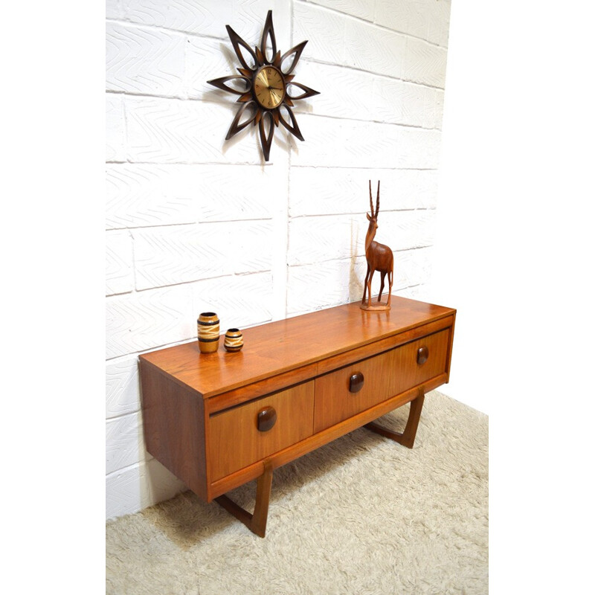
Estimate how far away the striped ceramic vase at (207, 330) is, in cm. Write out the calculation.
Edge pixels: (208, 312), (209, 354)
Real size ≈ 13.6 cm
Size in the image = √((209 − 208)² + (354 − 312)²) = 42 px
Focal length ≈ 520 px
Distance from the camera = focal length × real size ÷ size in the image = 520 × 13.6 ÷ 42 = 168.4 cm
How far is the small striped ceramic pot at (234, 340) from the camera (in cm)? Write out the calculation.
Edge pixels: (233, 328), (233, 352)
Real size ≈ 7.9 cm
Size in the image = 352 − 328 = 24 px
Distance from the camera = focal length × real size ÷ size in the image = 520 × 7.9 ÷ 24 = 171.2 cm
